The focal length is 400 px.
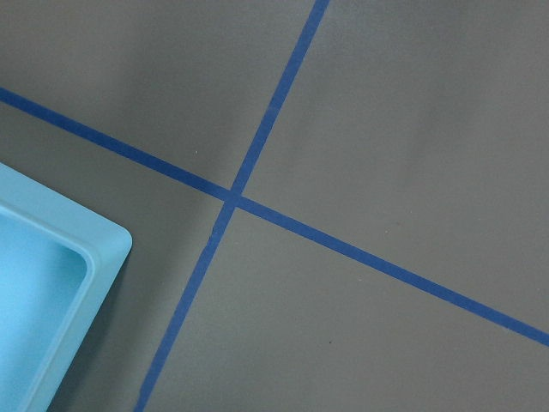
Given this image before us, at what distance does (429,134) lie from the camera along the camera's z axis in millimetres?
331

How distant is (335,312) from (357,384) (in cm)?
6.8

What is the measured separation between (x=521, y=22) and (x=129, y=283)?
393 millimetres

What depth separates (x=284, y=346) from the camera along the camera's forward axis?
1.117 ft

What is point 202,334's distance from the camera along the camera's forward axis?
0.337 meters

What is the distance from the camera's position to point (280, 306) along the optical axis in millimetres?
338

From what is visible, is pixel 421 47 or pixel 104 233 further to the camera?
pixel 421 47

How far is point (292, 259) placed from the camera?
1.100 ft

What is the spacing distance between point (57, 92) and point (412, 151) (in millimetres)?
295

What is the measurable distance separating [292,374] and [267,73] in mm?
256

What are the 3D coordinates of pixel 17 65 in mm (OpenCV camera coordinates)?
(-207, -112, 316)

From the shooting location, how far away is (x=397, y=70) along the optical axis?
0.327 meters

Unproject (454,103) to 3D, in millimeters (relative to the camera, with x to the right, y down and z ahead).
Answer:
(150, -84, 330)

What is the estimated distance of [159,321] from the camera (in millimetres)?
335

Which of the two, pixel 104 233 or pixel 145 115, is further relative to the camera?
pixel 145 115

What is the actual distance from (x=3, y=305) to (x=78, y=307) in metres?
0.149

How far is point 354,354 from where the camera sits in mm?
343

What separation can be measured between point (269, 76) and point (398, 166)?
0.131 meters

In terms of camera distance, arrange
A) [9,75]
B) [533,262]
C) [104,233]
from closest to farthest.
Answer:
[104,233] → [9,75] → [533,262]

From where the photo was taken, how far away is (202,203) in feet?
1.080

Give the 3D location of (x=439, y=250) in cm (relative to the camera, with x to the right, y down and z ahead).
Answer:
(14.1, 3.9, 33.9)

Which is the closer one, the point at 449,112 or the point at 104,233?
the point at 104,233

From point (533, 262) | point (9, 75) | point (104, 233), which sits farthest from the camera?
point (533, 262)
